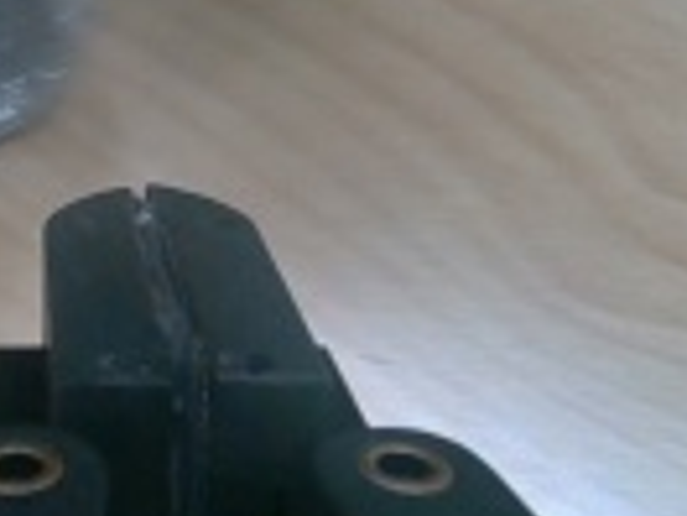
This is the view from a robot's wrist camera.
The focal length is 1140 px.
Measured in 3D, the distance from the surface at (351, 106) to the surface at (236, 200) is 1 inch.
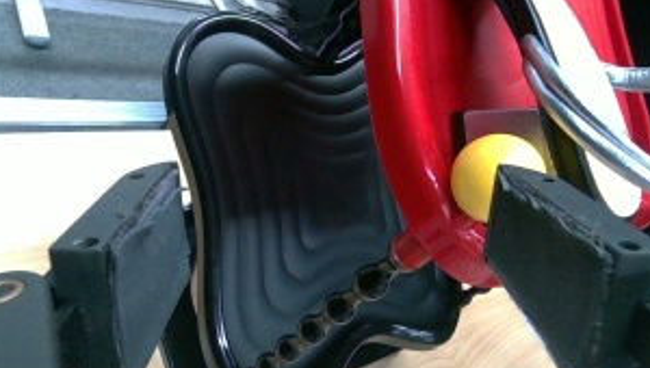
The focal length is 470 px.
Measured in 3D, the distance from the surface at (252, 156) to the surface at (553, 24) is 9 inches.
